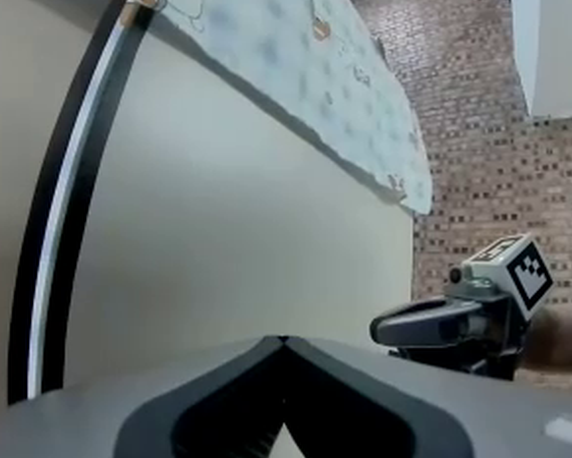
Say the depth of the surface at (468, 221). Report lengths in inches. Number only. 80.9
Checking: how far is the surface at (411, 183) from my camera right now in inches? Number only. 29.3
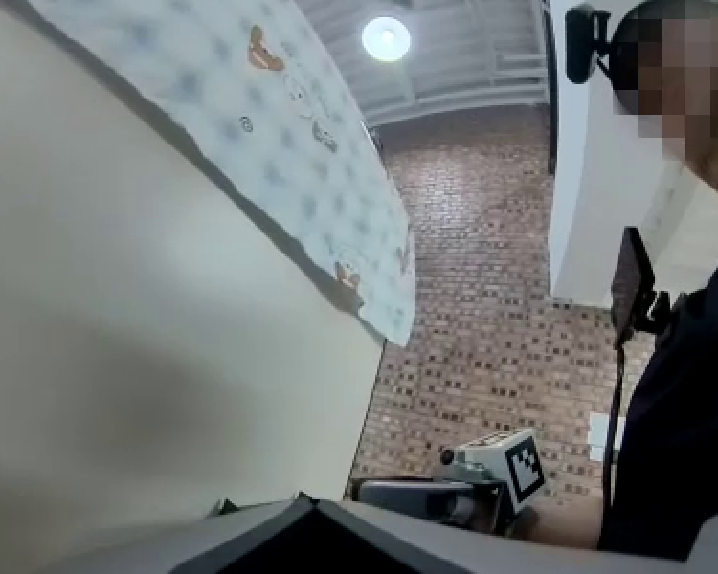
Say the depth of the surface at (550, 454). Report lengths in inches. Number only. 61.1
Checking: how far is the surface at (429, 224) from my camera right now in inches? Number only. 113.4
